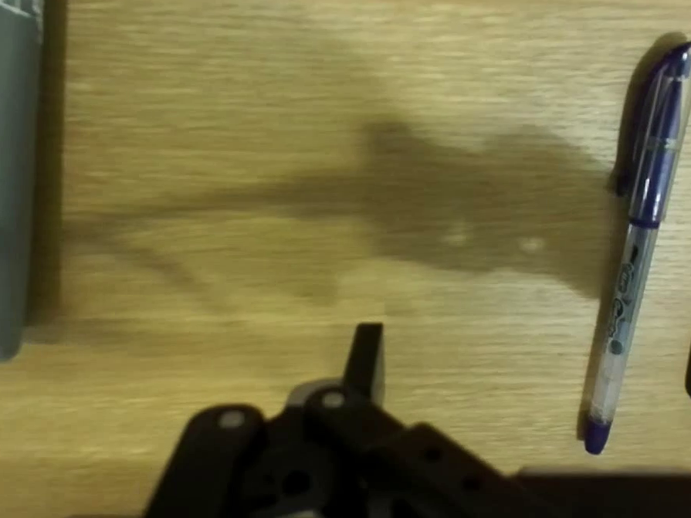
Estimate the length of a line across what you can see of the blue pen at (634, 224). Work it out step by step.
True size ≈ 12.9 cm
Edge pixels: (587, 415), (679, 46)
Size in the image = sqrt((679 - 587)^2 + (415 - 46)^2) = 380 px
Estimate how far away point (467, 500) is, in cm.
8.1
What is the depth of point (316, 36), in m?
0.16
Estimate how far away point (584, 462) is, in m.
0.22
